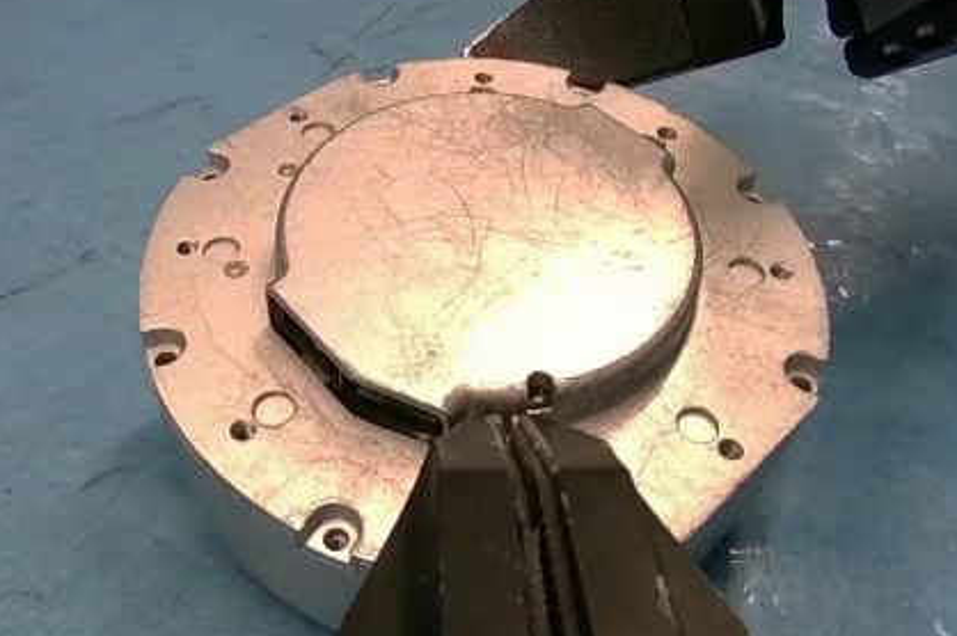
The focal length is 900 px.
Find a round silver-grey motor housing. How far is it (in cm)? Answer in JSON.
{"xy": [429, 248], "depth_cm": 12.2}
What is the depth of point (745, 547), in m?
0.139
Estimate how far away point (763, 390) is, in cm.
11.9
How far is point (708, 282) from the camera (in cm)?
12.8
